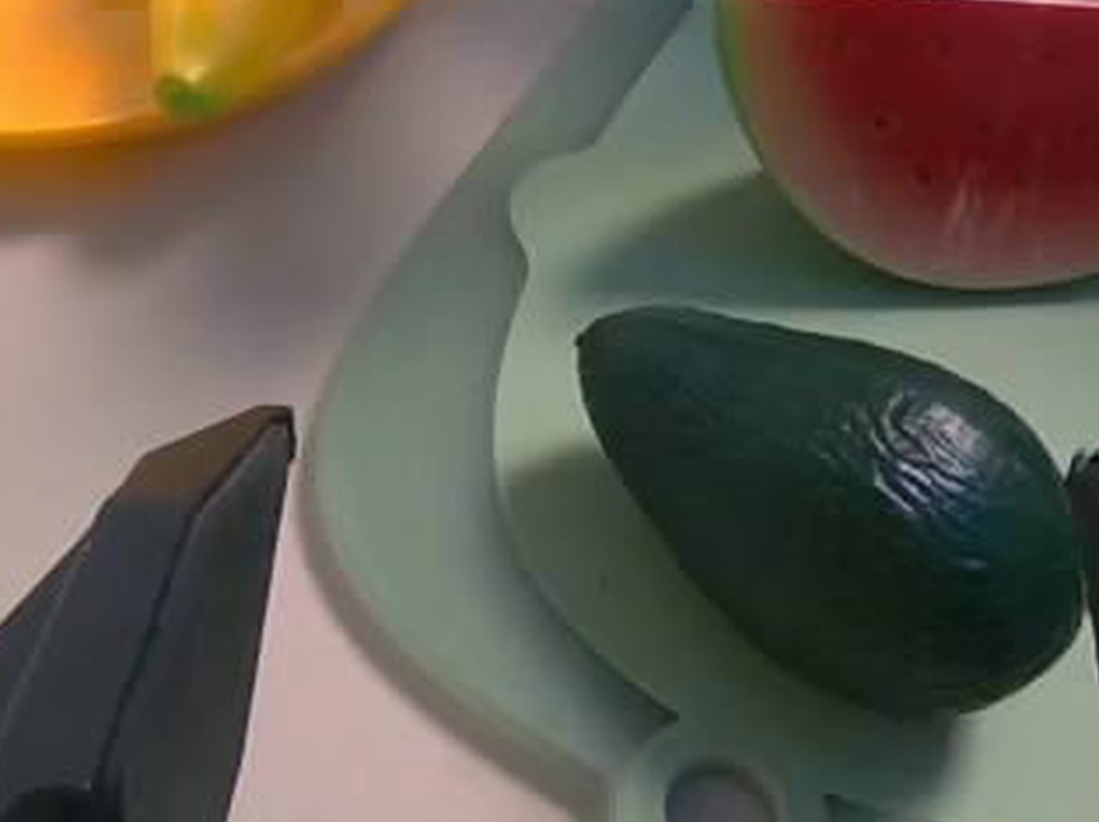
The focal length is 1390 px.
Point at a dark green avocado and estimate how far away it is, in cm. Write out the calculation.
Pixel: (841, 491)
Endpoints: (762, 649), (882, 350)
Size in pixels = sqrt((882 - 762)^2 + (649 - 350)^2) = 322 px
True size ≈ 5.2 cm
Depth = focal length * true size / size in pixels = 1390 * 5.2 / 322 = 22.4 cm
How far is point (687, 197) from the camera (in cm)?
31.7
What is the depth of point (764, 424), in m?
0.219
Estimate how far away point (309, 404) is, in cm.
28.4
